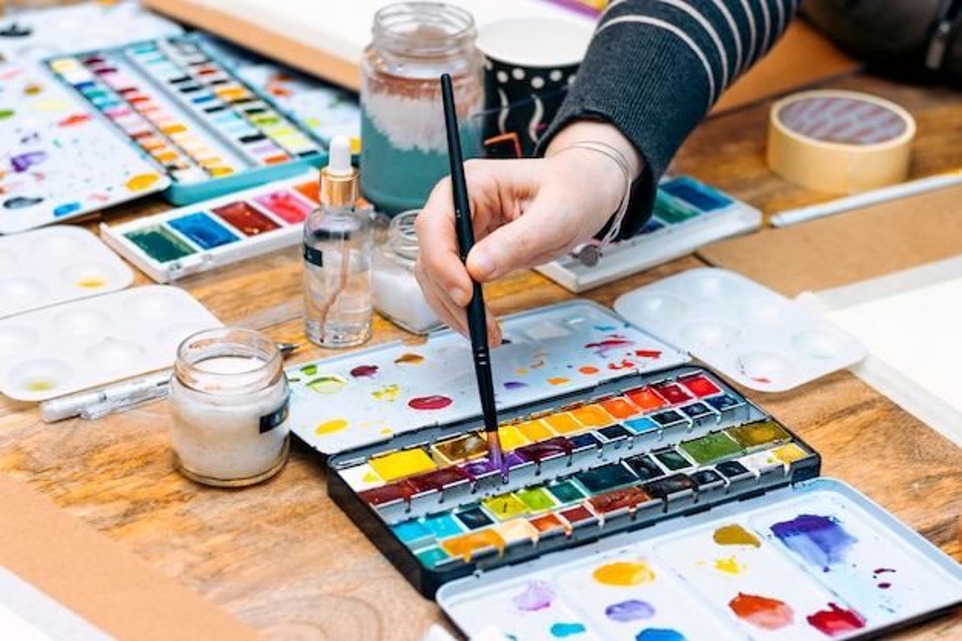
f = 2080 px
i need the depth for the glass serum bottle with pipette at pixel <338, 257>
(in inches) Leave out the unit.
40.4
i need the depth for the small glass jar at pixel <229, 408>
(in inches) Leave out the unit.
35.7
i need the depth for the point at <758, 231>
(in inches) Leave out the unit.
45.9
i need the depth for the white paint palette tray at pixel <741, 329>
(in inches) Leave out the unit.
41.5
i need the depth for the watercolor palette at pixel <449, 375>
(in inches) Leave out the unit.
39.4
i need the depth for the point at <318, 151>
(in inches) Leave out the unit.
47.1
